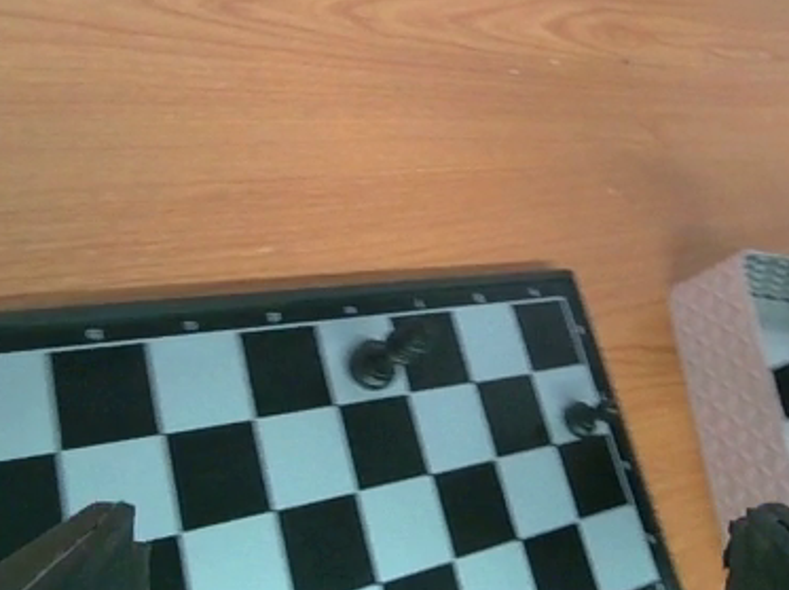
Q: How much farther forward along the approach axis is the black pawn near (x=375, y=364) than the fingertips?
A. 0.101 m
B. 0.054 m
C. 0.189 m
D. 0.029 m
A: C
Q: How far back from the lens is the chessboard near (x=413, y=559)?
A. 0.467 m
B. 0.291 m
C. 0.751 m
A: B
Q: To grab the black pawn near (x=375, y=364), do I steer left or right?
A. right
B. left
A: B
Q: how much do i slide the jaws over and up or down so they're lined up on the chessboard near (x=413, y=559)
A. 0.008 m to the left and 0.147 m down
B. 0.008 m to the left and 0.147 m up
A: A
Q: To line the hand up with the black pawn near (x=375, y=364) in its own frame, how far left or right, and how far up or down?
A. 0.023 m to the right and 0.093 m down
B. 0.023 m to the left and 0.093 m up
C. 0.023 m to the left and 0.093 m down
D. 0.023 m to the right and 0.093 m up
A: C
